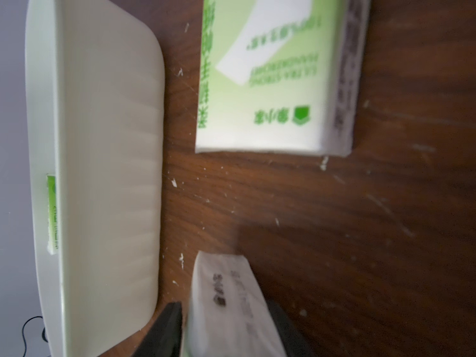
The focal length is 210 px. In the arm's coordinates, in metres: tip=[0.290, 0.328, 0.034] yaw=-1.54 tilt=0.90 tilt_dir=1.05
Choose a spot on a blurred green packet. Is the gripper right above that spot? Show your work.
Blurred green packet: at (228, 315)
Going straight down, the gripper lands at: (245, 303)
Gap right in the picture ≈ 0.018 m, after correcting for the viewing angle (in raw pixels, the point is left of the landing spot)
Gap up in the picture ≈ 0.014 m, after correcting for the viewing angle (in raw pixels, the point is below the landing spot)
Picture right, in the arm's axes = (cos(yaw), sin(yaw)) = (cos(-1.54), sin(-1.54)) = (0.031, -1.000)
Picture up, in the arm's axes = (-sin(yaw), cos(yaw)) = (1.000, 0.031)
Move = gap right × picture right + gap up × picture up = 0.018 × (0.031, -1.000) + 0.014 × (1.000, 0.031) = (0.015, -0.018) m
New position = tip + move = (0.290, 0.328) + (0.015, -0.018) = (0.305, 0.310) m
Distance to move = √(0.015² + (-0.018)²) = 0.023 m
Lined up (within 0.02 m)? 0.023 ≥ 0.02, so no
